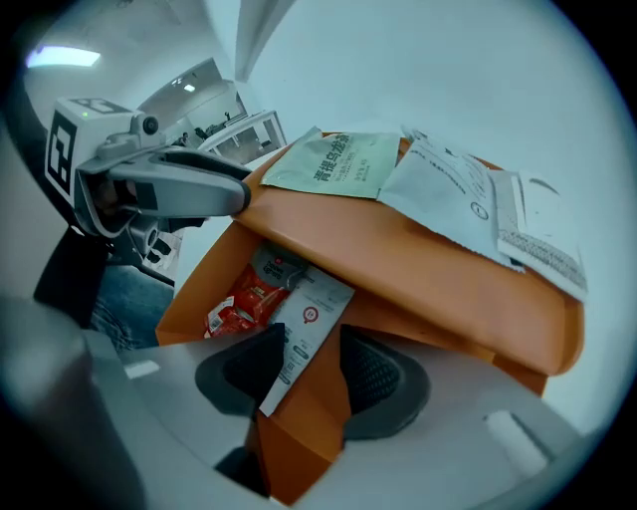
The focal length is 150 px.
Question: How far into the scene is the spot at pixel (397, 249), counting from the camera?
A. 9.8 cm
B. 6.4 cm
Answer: B. 6.4 cm

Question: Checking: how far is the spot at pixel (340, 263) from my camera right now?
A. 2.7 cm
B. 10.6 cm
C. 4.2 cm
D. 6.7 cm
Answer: D. 6.7 cm

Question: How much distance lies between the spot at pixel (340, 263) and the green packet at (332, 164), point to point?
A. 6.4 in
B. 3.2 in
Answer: B. 3.2 in

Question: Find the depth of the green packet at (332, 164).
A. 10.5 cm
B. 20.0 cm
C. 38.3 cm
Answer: A. 10.5 cm

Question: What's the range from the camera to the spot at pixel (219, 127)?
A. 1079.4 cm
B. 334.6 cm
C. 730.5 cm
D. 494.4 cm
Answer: B. 334.6 cm

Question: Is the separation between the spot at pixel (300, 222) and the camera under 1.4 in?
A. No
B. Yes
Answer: A. No

